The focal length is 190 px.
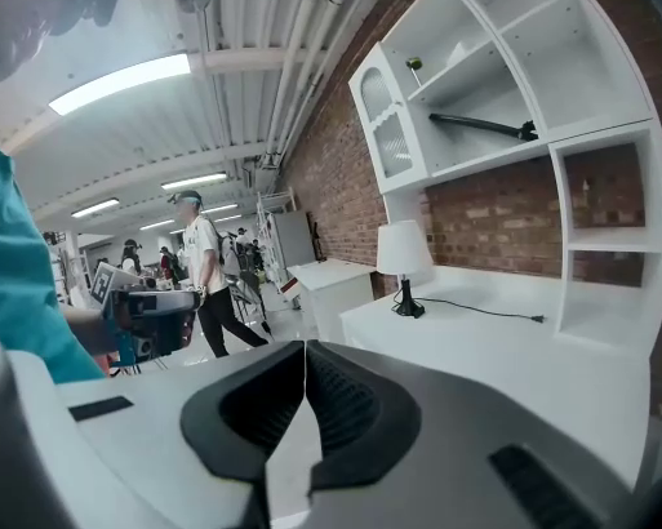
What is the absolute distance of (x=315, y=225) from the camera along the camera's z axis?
9.158 feet

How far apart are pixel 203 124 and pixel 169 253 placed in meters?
3.444

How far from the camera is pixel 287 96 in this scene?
161.0cm

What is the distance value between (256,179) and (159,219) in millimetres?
2579

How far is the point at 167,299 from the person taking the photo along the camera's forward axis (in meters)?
0.194

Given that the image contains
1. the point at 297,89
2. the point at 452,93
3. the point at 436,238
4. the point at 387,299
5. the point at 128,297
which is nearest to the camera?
the point at 128,297

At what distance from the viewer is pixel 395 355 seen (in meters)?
0.553

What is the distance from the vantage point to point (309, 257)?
2.900m

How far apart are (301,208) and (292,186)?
530 mm

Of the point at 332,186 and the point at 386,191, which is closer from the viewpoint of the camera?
the point at 386,191

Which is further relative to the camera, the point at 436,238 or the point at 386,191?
the point at 436,238

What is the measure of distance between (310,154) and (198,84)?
1.540 metres

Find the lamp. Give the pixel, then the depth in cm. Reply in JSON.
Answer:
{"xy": [404, 256], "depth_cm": 65.6}

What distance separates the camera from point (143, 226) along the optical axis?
130.30 inches

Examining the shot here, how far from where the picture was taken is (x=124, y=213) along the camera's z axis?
113.19 inches

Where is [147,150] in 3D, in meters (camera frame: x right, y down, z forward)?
(-2.632, -1.645, 1.828)

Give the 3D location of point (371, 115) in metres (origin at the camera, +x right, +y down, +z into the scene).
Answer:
(0.209, -0.699, 0.781)

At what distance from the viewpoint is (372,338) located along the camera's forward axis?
0.665 m
